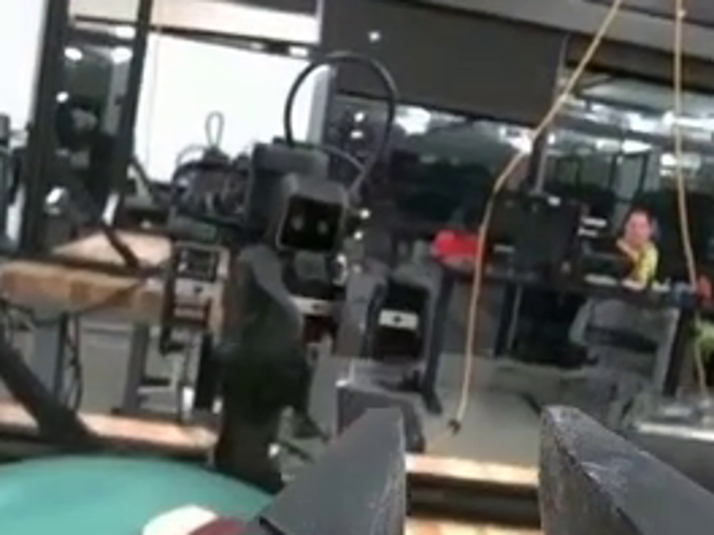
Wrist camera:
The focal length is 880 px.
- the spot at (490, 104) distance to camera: 16.1 feet
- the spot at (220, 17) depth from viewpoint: 16.1 feet
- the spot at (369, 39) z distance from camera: 16.1 feet
